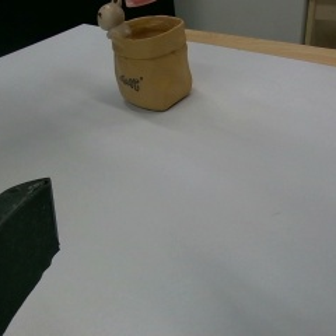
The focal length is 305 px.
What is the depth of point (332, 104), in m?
0.285
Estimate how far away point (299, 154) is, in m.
0.240
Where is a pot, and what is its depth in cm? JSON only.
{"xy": [152, 63], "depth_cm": 28.9}
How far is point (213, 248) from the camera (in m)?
0.186
